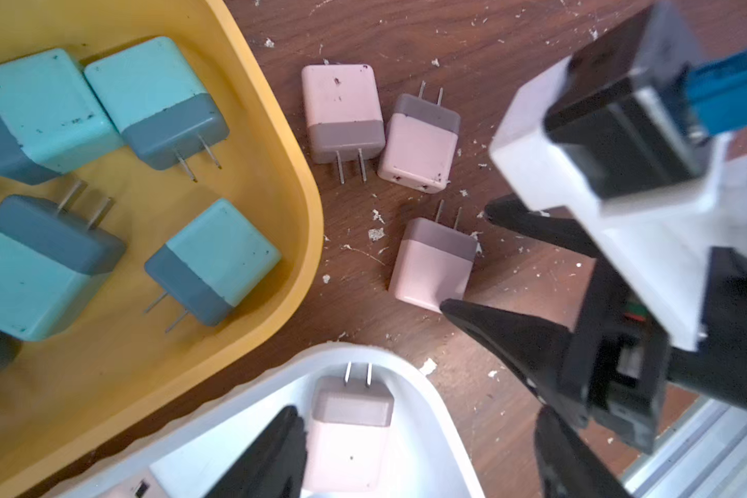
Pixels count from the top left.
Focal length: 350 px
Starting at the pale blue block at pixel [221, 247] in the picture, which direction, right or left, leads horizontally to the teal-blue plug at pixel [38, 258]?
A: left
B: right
A

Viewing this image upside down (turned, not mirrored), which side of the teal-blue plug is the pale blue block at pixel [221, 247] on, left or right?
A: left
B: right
A

